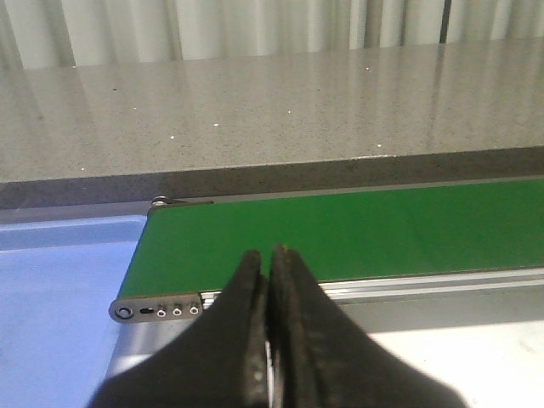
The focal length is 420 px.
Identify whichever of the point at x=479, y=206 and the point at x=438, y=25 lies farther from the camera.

the point at x=438, y=25

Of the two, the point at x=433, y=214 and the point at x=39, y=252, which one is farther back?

the point at x=39, y=252

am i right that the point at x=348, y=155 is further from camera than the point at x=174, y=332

yes

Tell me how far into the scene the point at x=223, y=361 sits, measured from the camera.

about 67 millimeters

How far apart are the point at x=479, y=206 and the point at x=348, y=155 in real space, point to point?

about 164 millimeters

